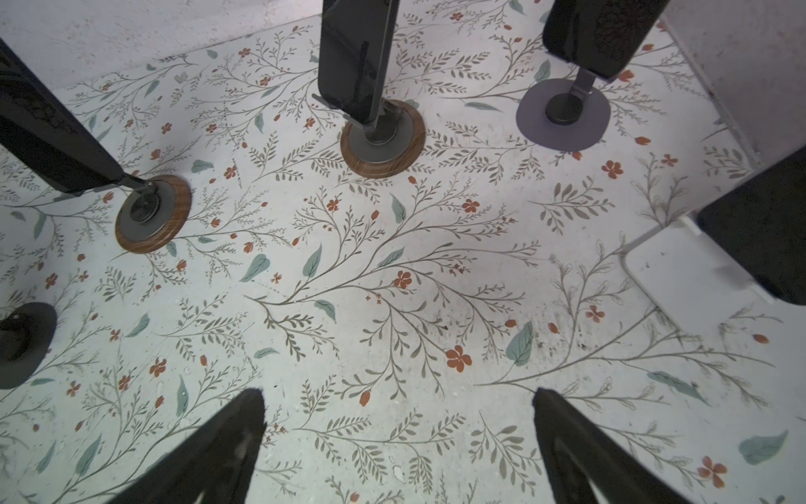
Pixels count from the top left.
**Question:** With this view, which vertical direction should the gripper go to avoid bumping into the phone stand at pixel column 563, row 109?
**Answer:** Down

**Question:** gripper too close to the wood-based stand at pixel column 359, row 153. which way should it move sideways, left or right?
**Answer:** Right

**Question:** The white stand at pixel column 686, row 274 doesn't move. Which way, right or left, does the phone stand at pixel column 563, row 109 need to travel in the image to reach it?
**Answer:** Right

